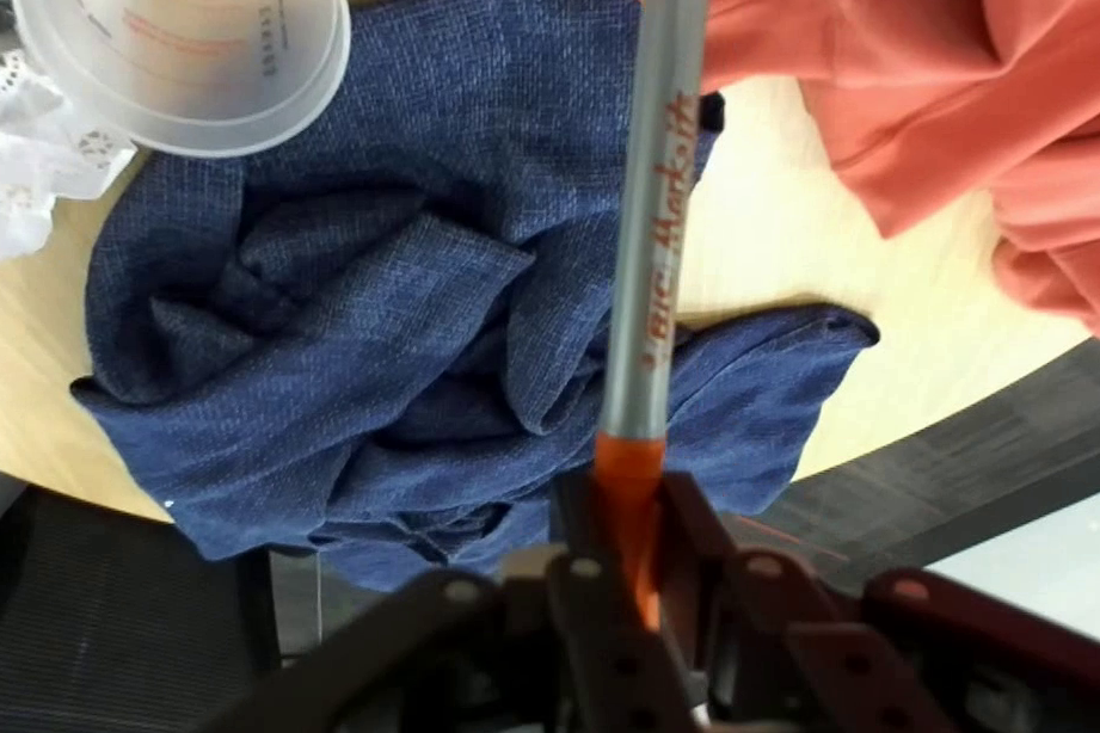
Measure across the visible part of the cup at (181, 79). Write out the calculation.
Physical span ≈ 8.8 cm
Edges: (54, 79), (340, 79)
Apparent span = 340 − 54 = 286 px
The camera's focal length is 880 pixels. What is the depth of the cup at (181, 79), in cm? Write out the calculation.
Distance = focal length × physical span / apparent span = 880 × 8.8 / 286 = 27.1 cm
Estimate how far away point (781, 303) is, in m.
0.602
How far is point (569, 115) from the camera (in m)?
0.409
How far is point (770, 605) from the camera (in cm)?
11.8
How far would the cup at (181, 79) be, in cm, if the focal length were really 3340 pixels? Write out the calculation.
Distance = focal length × physical span / apparent span = 3340 × 8.8 / 286 = 102.8 cm
